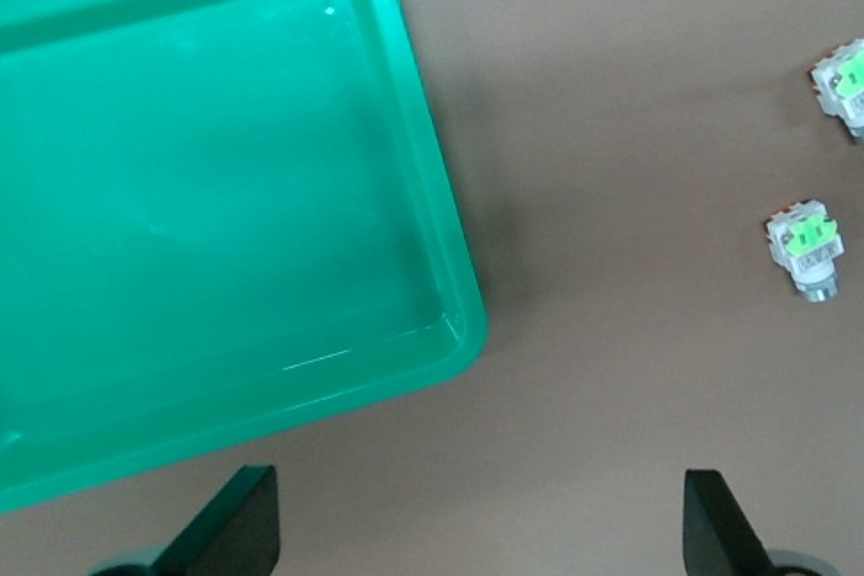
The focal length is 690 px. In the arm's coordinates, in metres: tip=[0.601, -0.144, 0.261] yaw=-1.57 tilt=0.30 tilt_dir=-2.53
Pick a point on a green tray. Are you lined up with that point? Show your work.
Green tray: pixel (454, 269)
Where the gripper would land: (433, 199)
Gap right in the image ≈ 0.009 m
Gap up in the image ≈ -0.042 m
Image right, in the arm's axes = (cos(yaw), sin(yaw)) = (cos(-1.57), sin(-1.57)) = (0.001, -1.000)
Image up, in the arm's axes = (-sin(yaw), cos(yaw)) = (1.000, 0.001)
Move = gap right · image right + gap up · image up = 0.009 · (0.001, -1.000) + (-0.042) · (1.000, 0.001) = (-0.042, -0.009) m
New position = tip + move = (0.601, -0.144) + (-0.042, -0.009) = (0.559, -0.153) m
Distance to move = √((-0.042)² + (-0.009)²) = 0.043 m
Lined up (within 0.02 m)? 0.043 ≥ 0.02, so no
